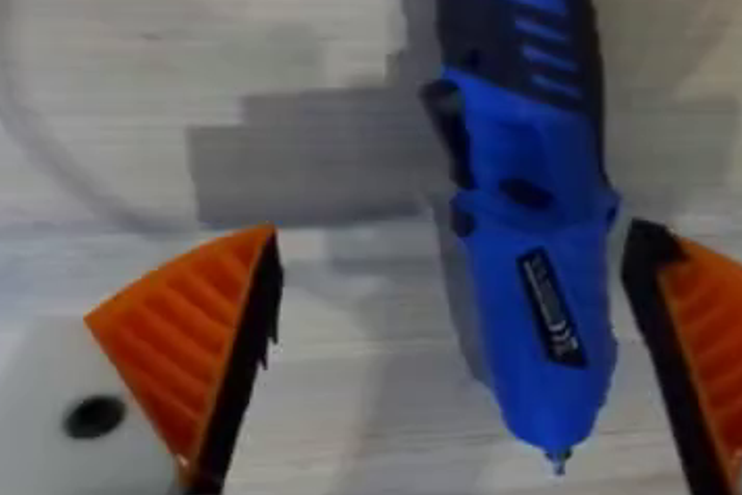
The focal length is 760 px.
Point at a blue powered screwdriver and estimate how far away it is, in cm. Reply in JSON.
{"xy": [512, 102], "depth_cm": 21.4}
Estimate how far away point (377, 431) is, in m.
0.313
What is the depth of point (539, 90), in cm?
21.1
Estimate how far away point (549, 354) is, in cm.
25.1
